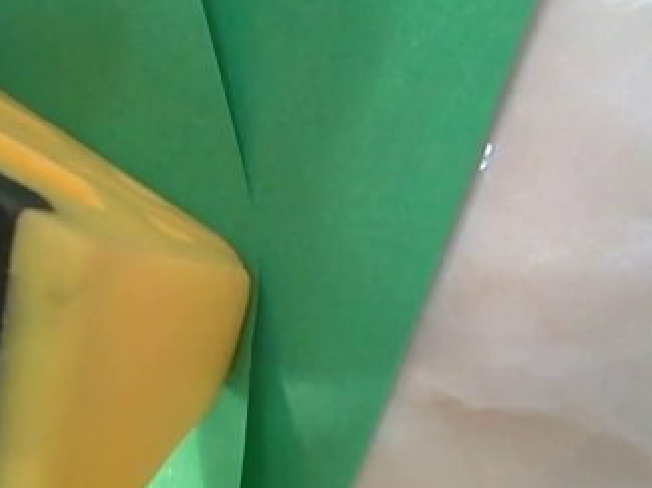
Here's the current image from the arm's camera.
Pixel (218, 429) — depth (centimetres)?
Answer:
Roughly 8.4 cm.
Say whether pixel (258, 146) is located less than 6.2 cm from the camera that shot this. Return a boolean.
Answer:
False
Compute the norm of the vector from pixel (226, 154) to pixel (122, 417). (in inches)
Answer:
Roughly 1.2 in.
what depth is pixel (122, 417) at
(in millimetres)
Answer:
Roughly 58 mm.
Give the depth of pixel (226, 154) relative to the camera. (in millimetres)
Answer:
Roughly 80 mm.
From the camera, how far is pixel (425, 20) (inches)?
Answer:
Roughly 2.8 in.
